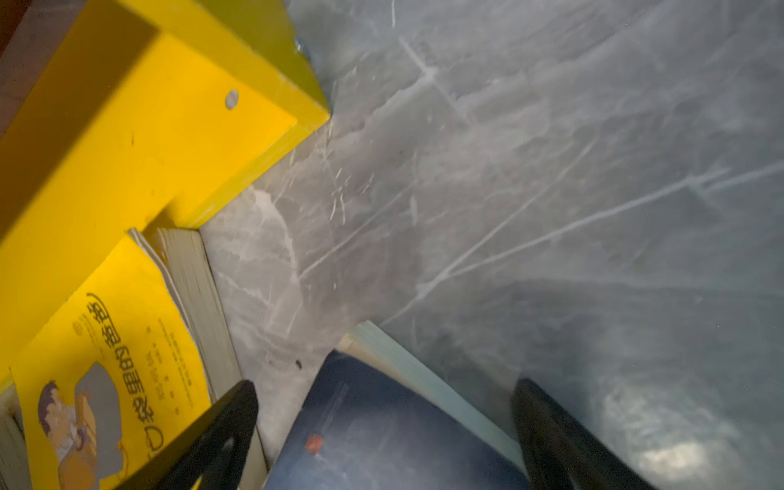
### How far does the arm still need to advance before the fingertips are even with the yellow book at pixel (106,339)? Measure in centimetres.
5.8 centimetres

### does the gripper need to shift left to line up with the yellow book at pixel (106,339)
Yep

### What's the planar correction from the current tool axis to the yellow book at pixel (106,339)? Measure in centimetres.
16.0 centimetres to the left, 3.4 centimetres down

